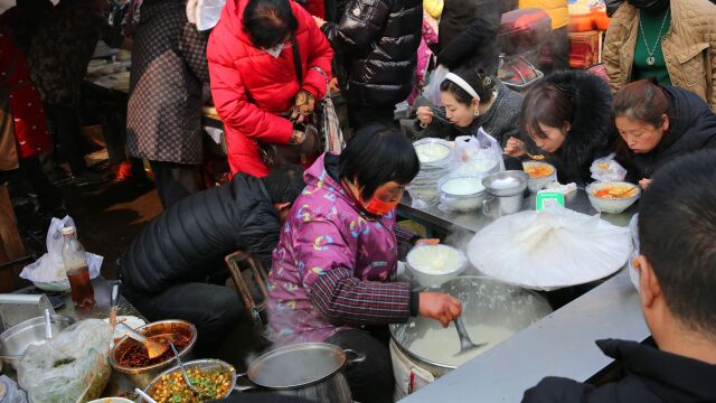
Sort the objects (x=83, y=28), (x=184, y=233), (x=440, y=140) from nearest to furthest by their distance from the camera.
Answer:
(x=184, y=233) < (x=440, y=140) < (x=83, y=28)

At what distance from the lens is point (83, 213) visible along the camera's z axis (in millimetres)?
6500

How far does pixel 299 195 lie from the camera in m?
2.87

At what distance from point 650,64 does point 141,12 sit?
12.5 feet

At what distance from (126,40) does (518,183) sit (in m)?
5.60

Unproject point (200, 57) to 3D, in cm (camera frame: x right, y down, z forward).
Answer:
(-120, -110, 448)

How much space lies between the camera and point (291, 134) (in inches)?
170

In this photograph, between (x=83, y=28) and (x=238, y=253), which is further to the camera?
(x=83, y=28)

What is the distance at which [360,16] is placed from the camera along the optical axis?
4.64 meters

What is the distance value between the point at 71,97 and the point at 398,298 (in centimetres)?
586

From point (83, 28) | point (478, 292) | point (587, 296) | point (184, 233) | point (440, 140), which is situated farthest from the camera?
point (83, 28)

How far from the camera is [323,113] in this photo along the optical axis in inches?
183

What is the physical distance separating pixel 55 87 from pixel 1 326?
4.58 m

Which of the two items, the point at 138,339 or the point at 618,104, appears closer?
the point at 138,339

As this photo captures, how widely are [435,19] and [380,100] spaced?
1.56 meters

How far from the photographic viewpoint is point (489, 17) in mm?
5711

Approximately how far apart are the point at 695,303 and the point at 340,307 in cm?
146

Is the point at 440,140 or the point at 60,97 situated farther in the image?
the point at 60,97

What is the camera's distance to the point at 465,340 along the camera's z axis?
226 cm

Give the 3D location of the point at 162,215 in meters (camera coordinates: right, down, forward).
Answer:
(-1.16, 0.08, 3.48)

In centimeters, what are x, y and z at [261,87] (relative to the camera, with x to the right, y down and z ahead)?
(-69, -81, 417)

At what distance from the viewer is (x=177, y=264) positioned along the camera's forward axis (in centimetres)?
332

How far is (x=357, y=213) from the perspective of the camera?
2.57 metres
